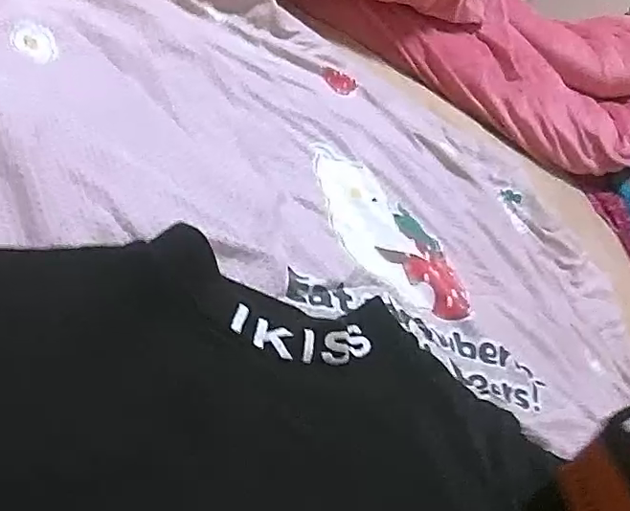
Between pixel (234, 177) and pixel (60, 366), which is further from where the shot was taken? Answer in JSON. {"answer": "pixel (234, 177)"}
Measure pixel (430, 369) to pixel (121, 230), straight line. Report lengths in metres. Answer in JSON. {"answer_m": 0.196}
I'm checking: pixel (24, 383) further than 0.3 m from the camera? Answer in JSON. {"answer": false}
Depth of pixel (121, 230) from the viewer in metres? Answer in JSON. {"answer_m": 0.282}
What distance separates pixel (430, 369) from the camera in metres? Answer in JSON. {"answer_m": 0.348}
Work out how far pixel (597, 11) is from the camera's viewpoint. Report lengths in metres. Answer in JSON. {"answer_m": 2.289}
